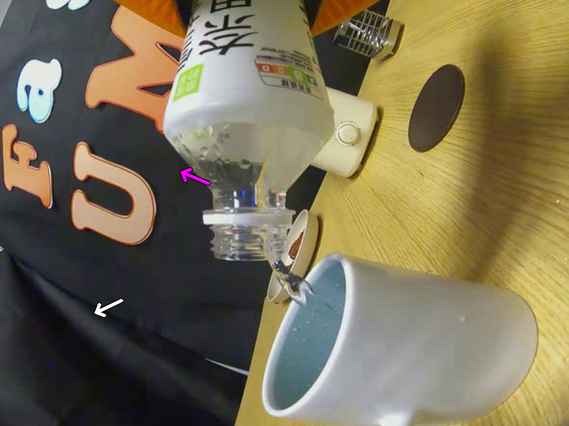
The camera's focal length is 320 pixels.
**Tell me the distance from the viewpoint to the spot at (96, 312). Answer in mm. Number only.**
896

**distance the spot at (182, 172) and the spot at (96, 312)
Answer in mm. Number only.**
681

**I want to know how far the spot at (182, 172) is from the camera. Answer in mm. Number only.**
686

